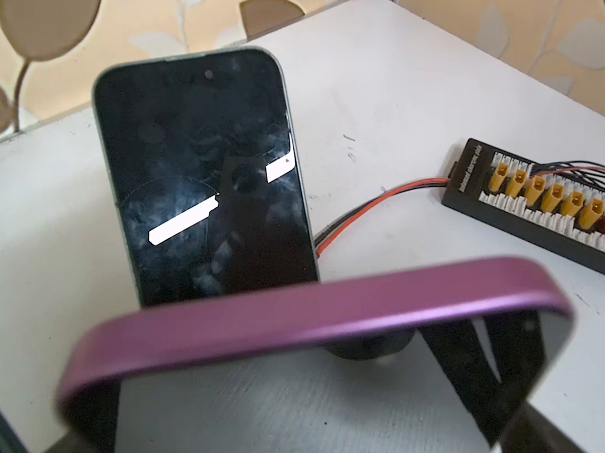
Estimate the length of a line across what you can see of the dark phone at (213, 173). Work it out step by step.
Real size ~ 6.9 cm
Endpoints: (113, 192), (295, 159)
Size in pixels = sqrt((295 - 113)**2 + (192 - 159)**2) = 185 px
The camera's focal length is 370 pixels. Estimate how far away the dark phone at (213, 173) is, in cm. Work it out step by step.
Distance = focal length * real size / size in pixels = 370 * 6.9 / 185 = 13.8 cm
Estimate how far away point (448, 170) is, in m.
0.330
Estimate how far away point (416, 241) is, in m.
0.287
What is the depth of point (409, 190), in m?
0.316
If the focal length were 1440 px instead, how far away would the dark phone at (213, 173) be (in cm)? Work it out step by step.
Distance = focal length * real size / size in pixels = 1440 * 6.9 / 185 = 53.7 cm
